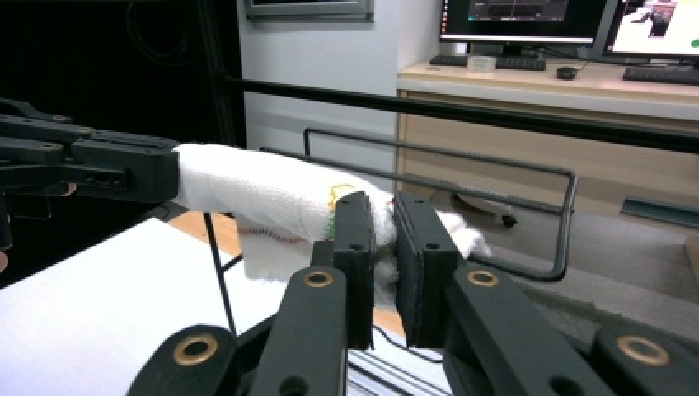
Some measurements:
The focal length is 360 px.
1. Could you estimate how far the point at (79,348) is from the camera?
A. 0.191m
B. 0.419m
B. 0.419m
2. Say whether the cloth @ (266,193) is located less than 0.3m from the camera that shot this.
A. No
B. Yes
B. Yes
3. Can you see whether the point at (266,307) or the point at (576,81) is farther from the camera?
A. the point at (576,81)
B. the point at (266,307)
A. the point at (576,81)
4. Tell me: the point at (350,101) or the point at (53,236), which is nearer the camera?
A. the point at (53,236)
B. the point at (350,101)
B. the point at (350,101)
